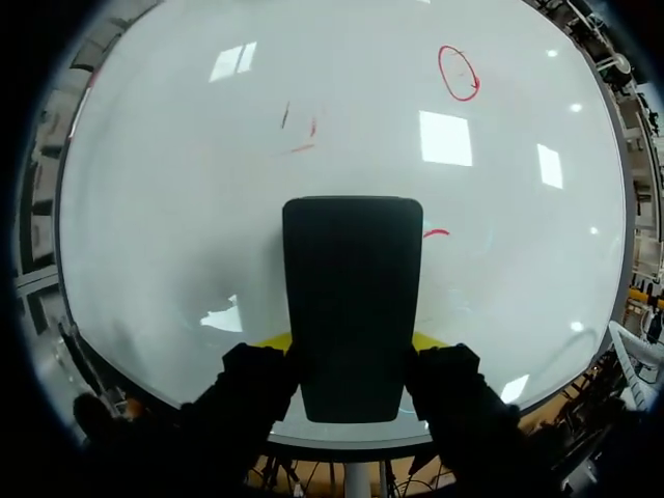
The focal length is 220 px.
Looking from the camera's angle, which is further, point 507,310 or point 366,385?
point 507,310

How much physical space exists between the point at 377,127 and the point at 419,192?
0.133ft

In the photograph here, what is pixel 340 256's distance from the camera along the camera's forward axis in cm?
7.6

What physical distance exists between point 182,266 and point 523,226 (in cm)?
21.8

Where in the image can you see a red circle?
(459, 73)

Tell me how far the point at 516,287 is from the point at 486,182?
7.4 centimetres

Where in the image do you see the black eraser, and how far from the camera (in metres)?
[353,305], 0.079 metres

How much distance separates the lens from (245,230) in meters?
0.10

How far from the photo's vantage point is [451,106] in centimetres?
9.8

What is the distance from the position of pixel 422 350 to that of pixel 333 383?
0.139 ft

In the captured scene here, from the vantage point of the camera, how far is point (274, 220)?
0.10 meters

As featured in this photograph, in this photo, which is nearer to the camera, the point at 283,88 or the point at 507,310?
the point at 283,88

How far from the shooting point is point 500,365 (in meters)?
0.12

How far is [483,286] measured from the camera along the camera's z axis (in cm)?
11.2

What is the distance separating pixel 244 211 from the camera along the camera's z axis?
104mm

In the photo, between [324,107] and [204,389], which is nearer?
[324,107]

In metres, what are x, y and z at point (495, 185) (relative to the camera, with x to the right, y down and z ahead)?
(0.089, -0.038, 0.104)

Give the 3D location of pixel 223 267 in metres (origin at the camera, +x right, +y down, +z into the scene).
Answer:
(-0.068, 0.010, 0.107)

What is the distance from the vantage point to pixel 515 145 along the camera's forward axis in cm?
10.1
